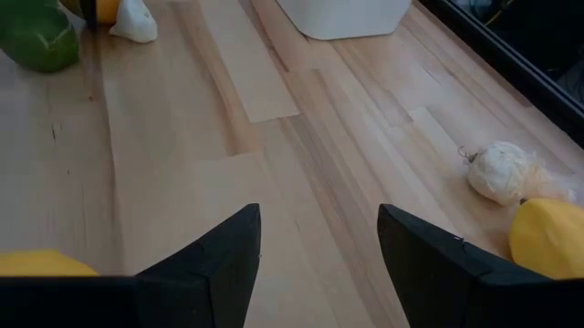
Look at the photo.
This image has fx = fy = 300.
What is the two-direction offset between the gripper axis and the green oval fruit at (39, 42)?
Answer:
About 7.1 inches left and 2.5 inches up.
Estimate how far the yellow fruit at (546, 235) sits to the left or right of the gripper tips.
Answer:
5.2 inches right, approximately.
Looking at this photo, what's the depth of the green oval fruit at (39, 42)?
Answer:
7.7 inches, roughly.
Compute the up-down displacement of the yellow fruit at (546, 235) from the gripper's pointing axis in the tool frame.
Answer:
Target offset 1.6 inches down.
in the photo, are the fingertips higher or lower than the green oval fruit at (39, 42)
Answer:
The fingertips are lower in the photo.
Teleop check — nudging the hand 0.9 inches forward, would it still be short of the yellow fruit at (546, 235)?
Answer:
Yes
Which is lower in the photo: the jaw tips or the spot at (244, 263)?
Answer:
In the photo, the spot at (244, 263) appears lower than the jaw tips.
